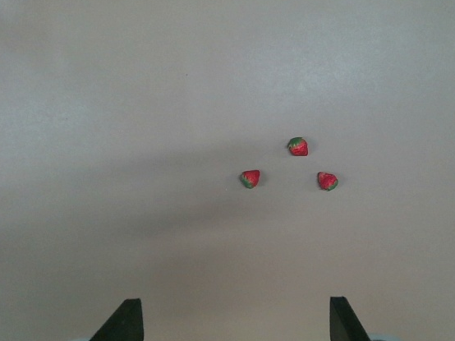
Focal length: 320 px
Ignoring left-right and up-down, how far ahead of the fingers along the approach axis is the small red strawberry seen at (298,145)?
16.1 inches
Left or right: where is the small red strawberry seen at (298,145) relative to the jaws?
Right
